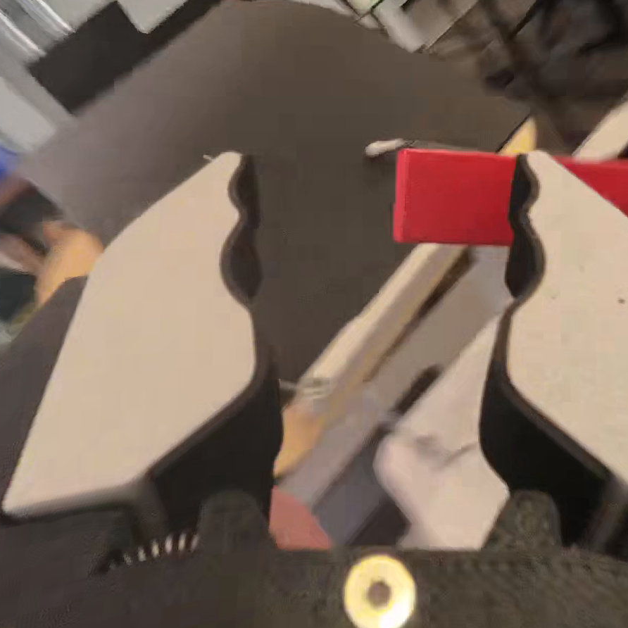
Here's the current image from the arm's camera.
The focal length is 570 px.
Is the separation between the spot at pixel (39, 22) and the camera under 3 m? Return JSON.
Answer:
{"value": false}
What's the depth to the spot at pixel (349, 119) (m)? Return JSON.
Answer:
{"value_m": 0.431}
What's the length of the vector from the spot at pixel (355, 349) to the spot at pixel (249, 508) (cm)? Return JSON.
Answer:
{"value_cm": 28.6}
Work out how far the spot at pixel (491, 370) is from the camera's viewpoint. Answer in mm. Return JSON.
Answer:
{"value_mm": 77}
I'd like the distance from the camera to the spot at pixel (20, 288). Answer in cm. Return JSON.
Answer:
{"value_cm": 375.6}
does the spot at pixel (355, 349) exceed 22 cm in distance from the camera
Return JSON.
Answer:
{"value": true}
